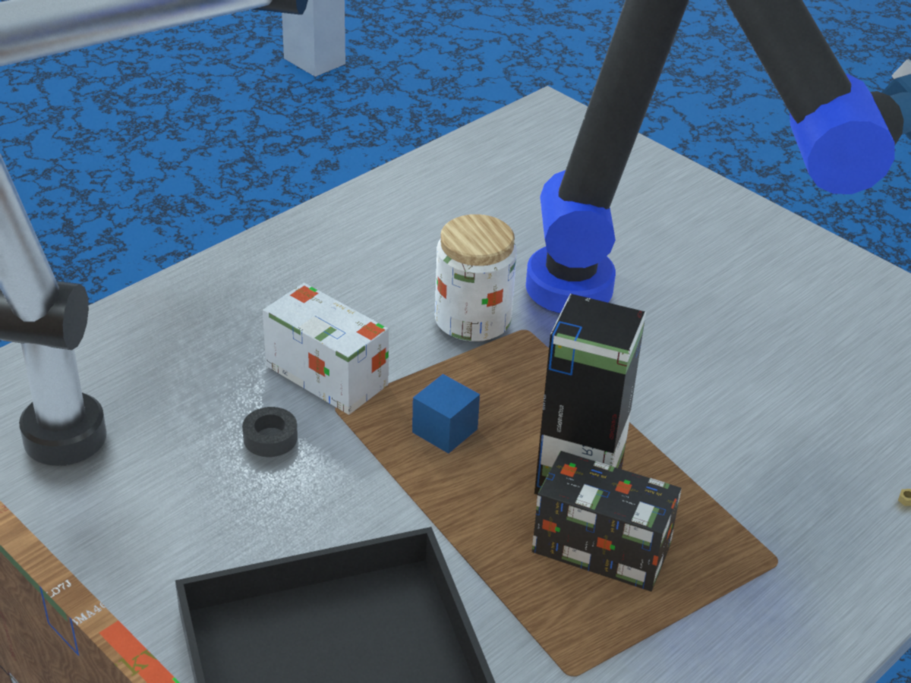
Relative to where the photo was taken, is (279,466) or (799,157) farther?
(799,157)

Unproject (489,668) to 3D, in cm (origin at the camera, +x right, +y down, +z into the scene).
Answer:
(2.9, 28.1, 122.3)

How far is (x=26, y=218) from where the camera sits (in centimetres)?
125.1

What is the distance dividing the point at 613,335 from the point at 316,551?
0.338 meters

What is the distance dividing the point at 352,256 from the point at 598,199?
1.078ft

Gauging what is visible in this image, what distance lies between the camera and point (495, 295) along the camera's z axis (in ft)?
5.188

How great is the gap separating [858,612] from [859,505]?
14.3 centimetres

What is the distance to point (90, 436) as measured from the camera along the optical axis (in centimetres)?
144.3

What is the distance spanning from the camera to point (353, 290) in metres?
1.693

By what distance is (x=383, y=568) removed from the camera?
4.445 feet

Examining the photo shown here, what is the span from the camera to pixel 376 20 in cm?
415.7

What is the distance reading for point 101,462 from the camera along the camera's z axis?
1.456 metres

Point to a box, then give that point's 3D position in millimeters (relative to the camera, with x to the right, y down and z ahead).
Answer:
[605,520], at (138, 165, 1313)

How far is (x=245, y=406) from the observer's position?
5.017ft

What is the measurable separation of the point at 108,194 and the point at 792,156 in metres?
1.716

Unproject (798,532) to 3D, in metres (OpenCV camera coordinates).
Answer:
(0.340, 0.189, 1.416)

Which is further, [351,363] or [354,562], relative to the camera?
[351,363]

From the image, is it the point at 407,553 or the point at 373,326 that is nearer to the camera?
the point at 407,553
